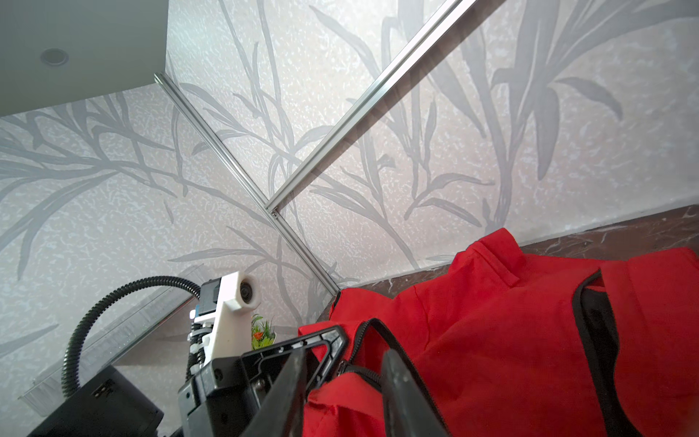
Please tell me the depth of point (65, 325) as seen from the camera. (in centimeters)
56.2 centimeters
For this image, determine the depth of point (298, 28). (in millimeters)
521 millimeters
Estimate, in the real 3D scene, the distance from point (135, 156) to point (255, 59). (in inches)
18.4 inches
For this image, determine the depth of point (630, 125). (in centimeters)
34.1 centimeters
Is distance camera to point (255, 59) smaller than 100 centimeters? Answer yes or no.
yes
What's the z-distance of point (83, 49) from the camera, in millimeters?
624 millimeters
